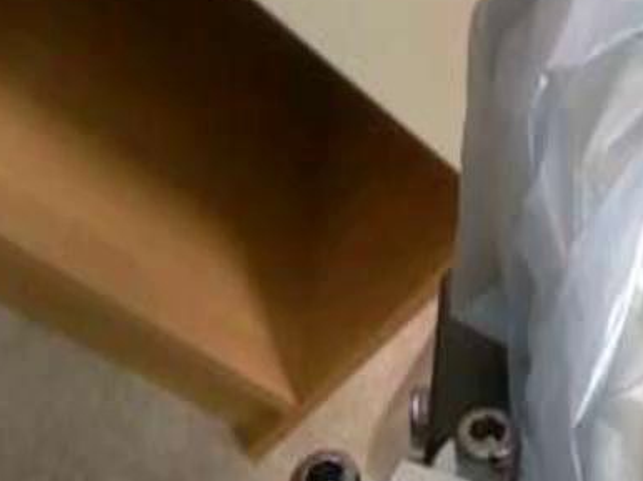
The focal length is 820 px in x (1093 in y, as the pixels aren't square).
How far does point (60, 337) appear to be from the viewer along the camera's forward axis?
0.574 metres

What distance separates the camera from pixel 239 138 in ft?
2.157

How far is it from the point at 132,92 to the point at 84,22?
48 millimetres

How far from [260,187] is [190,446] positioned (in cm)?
15.6

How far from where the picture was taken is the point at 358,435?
70.3 centimetres

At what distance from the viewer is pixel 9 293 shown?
21.68 inches

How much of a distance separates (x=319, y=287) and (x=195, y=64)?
0.532 feet

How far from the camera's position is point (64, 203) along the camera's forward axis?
21.43 inches

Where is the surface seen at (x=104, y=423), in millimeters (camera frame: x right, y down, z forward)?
(-136, 89, 570)

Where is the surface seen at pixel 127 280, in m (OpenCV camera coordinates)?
(-0.118, 0.019, 0.549)

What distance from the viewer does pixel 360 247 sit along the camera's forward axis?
23.79 inches

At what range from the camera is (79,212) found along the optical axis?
54.8 centimetres

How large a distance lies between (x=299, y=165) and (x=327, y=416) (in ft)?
0.519

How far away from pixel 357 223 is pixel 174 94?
153 mm

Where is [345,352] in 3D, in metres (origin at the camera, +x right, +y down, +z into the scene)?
(0.019, 0.057, 0.564)

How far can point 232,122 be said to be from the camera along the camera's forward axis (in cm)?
66.0

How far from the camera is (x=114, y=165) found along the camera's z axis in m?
0.579
